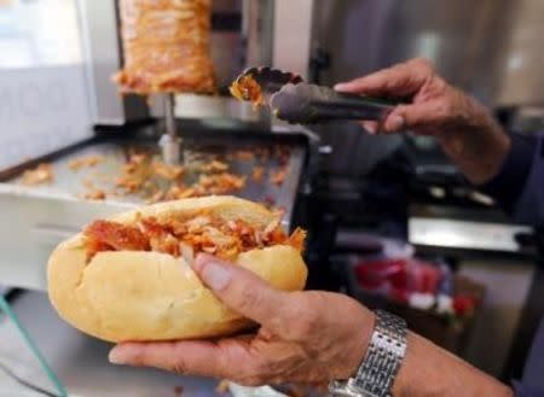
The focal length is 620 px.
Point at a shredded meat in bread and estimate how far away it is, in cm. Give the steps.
Position in the image: (187, 235)
Endpoints: (84, 235), (304, 235)
Size in the image = 304 − 84 = 220 px
Real size ≈ 15.0 cm
Distance from the camera = focal length × real size / size in the image = 620 × 15.0 / 220 = 42.3 cm
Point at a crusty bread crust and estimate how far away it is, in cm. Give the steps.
Position in the image: (161, 281)
Endpoints: (52, 301), (301, 257)
Size in the image = √((301 − 52)² + (301 − 257)²) = 253 px
Real size ≈ 17.0 cm
Distance from the camera = focal length × real size / size in the image = 620 × 17.0 / 253 = 41.7 cm
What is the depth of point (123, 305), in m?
0.410
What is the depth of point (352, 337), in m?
0.445
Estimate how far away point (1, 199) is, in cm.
58.1
